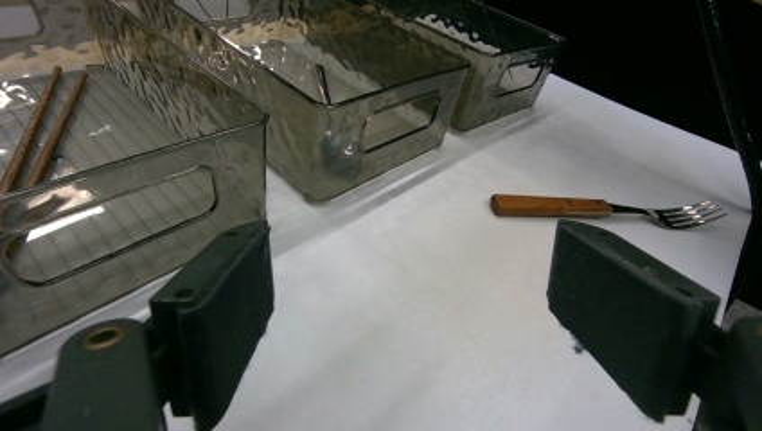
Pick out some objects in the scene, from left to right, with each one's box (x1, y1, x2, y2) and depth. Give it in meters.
clear gray plastic bin: [0, 0, 268, 356], 0.163 m
clear gray plastic bin: [115, 0, 467, 201], 0.393 m
clear gray plastic bin: [350, 0, 564, 131], 0.348 m
fork with wooden handle: [491, 194, 726, 230], 0.335 m

